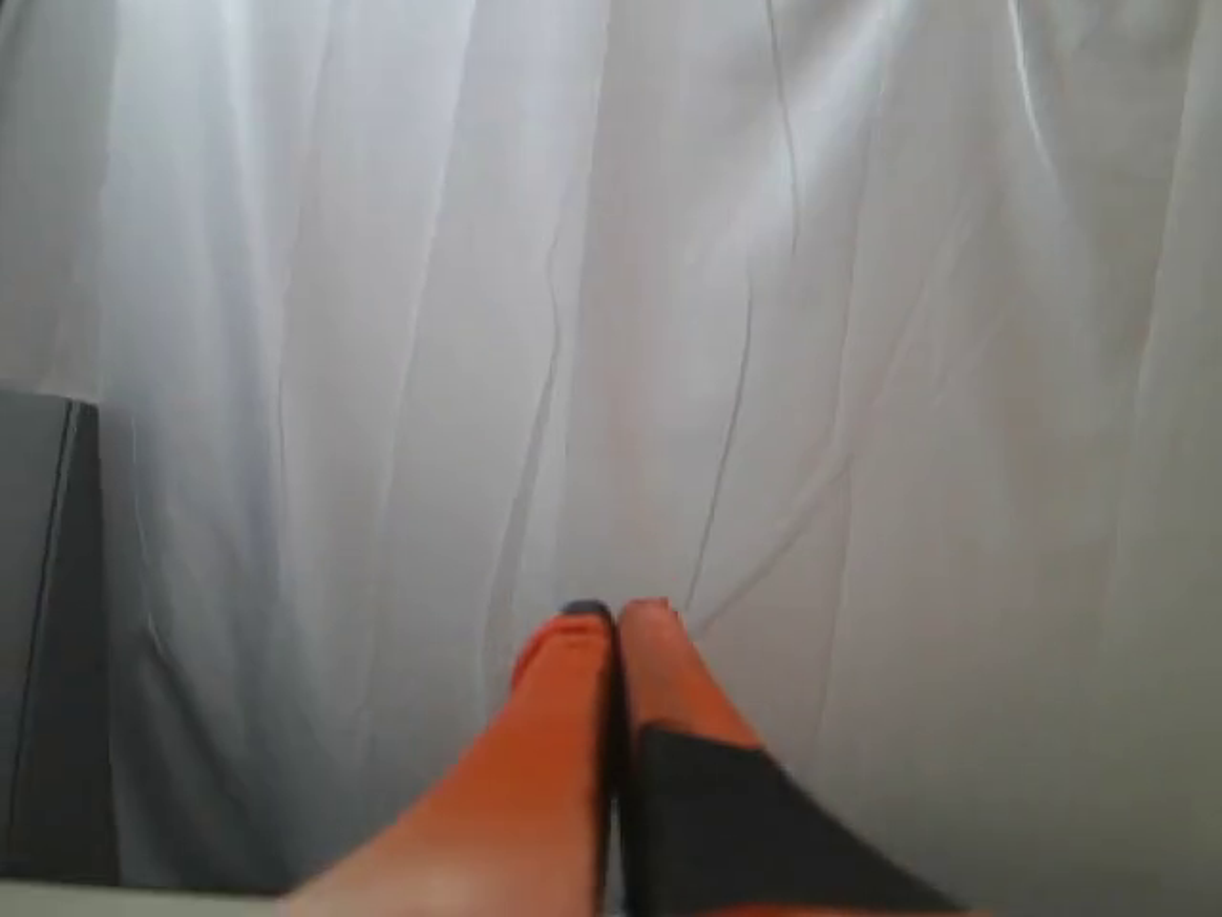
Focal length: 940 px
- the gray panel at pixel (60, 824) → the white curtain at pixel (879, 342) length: 0.92 metres
